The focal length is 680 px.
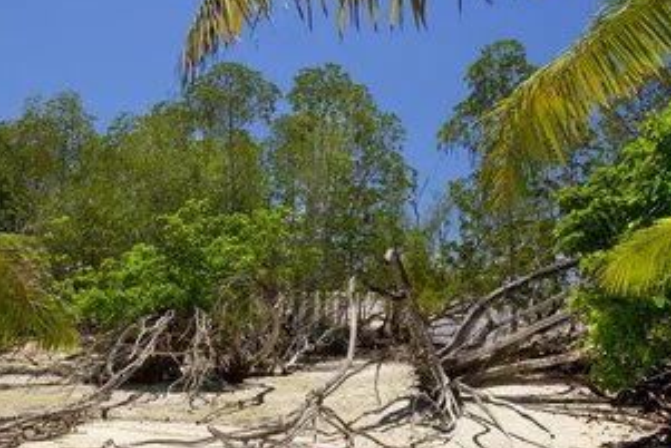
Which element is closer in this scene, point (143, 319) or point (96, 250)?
point (143, 319)

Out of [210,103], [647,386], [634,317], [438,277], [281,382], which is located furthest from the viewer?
[210,103]

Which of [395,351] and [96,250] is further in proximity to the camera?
[96,250]

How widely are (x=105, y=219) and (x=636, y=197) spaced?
15.0 m

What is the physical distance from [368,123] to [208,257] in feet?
26.6

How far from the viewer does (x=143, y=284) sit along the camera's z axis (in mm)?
12503

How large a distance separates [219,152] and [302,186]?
8.37 ft

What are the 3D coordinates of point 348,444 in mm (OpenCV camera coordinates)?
(125, 2279, 6904)

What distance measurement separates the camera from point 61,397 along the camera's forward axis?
10.7m

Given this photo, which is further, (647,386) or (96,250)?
(96,250)

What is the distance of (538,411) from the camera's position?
8.51 meters

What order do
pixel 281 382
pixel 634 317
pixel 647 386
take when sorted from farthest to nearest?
1. pixel 281 382
2. pixel 647 386
3. pixel 634 317

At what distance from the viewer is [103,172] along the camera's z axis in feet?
63.7

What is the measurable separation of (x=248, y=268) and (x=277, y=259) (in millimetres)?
2575

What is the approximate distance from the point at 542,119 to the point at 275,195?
1512 centimetres

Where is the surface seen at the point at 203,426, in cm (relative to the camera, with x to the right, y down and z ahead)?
(-168, 258, 834)

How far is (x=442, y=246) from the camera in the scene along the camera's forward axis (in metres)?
16.8

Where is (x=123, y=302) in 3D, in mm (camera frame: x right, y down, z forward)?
(-3993, 1466, 12370)

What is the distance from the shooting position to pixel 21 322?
7.58 metres

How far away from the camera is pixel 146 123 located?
19866mm

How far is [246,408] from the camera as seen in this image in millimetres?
9924

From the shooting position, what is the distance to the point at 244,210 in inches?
736

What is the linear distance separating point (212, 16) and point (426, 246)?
1448 centimetres
